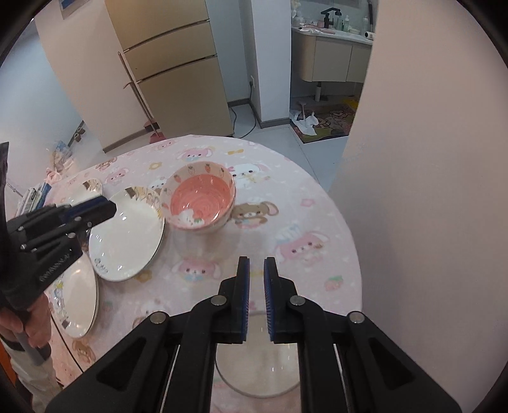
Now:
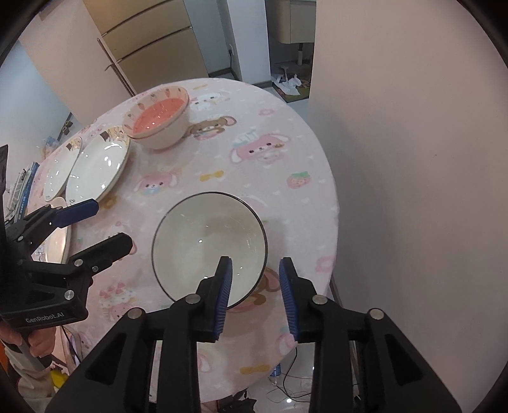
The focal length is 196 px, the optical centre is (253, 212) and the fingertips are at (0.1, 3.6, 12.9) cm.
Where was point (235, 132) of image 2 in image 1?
[277, 225]
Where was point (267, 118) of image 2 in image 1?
[308, 211]
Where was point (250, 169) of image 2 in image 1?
[293, 270]
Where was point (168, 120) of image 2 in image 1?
[215, 216]
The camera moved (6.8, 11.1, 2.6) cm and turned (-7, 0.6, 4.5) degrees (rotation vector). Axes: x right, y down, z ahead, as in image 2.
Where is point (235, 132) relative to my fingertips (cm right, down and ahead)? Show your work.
In image 1: (277, 225)
Lens distortion: too large to triangulate
Estimated depth ≈ 30.4 cm
Right of the camera ≈ -3.0 cm
Down from the camera ≈ -13.2 cm
Offset = (right, down, depth) − fingertips = (-3.0, -13.2, 30.4) − (0.1, 3.6, 12.9) = (-3.1, -16.8, 17.5) cm
Would closing now pinch that exact spot? no
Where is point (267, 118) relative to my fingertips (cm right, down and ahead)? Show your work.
In image 1: (308, 211)
Lens distortion: too large to triangulate
Estimated depth ≈ 30.9 cm
Right of the camera ≈ 2.4 cm
Down from the camera ≈ -16.1 cm
Offset = (right, down, depth) − fingertips = (2.4, -16.1, 30.9) − (0.1, 3.6, 12.9) = (2.3, -19.7, 18.0) cm
Would closing now pinch that exact spot? no
